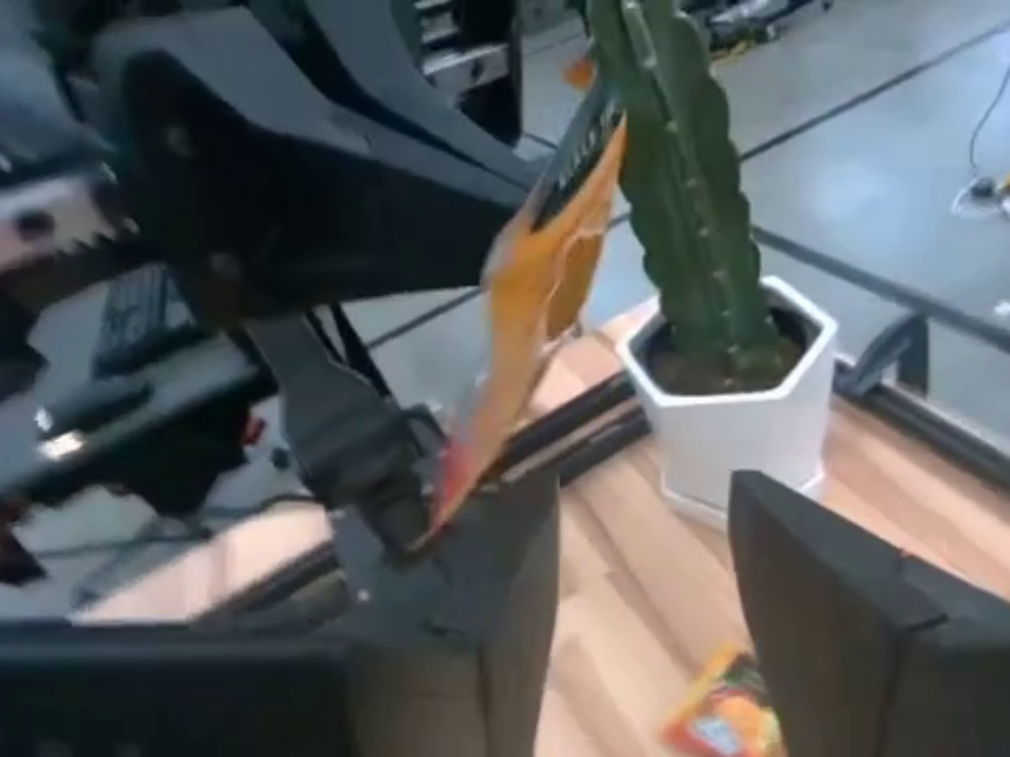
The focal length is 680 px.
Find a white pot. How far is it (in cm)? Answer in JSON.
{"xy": [750, 430], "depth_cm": 42.7}
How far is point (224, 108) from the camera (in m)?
0.12
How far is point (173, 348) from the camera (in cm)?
86.1
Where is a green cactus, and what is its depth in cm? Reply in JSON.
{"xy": [680, 167], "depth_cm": 36.0}
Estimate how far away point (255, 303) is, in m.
0.14
